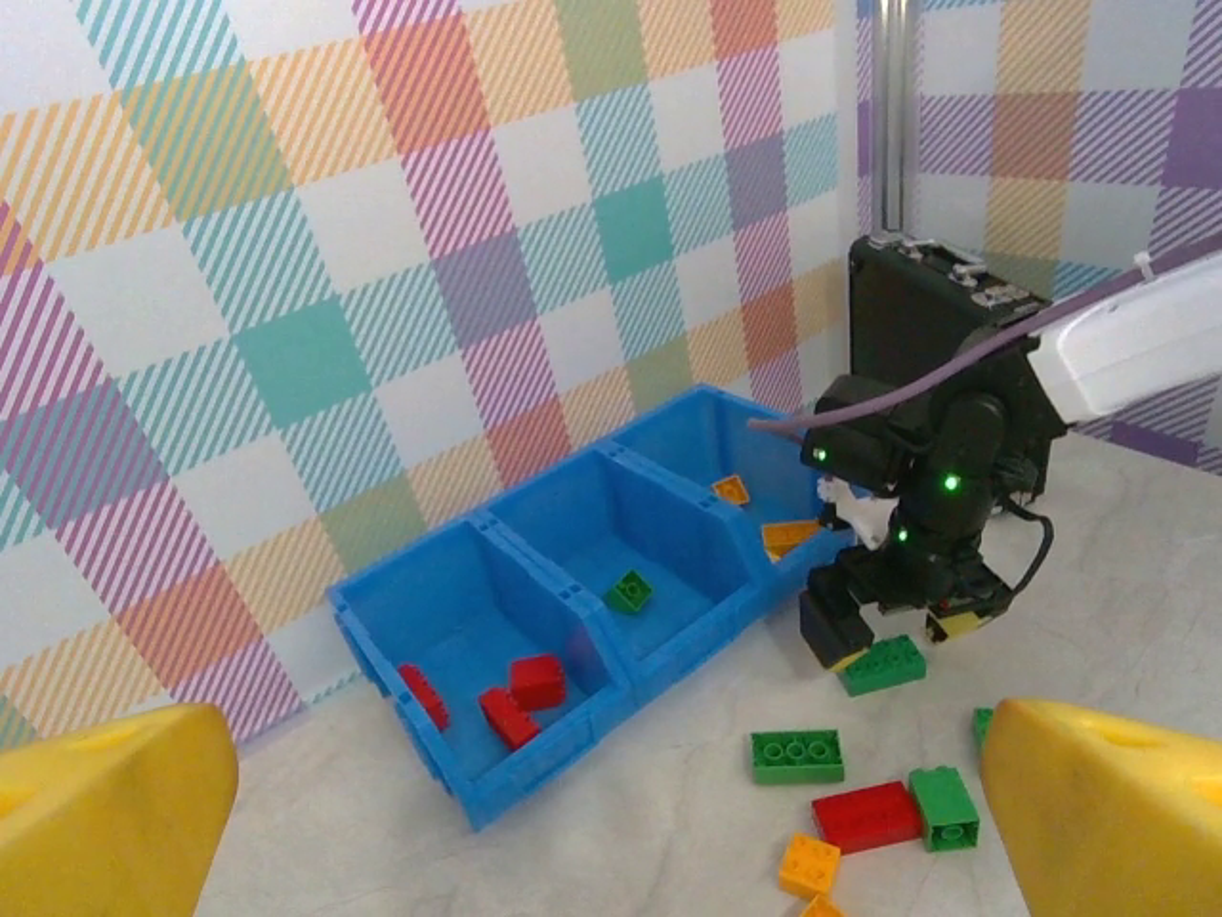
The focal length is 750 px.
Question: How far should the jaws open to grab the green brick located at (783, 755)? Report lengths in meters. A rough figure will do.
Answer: 0.03 m

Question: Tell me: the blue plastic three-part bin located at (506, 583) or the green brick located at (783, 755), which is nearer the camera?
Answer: The green brick

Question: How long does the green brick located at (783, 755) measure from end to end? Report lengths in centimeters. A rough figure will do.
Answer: 6 cm

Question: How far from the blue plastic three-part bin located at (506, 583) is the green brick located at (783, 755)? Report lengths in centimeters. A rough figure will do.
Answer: 28 cm

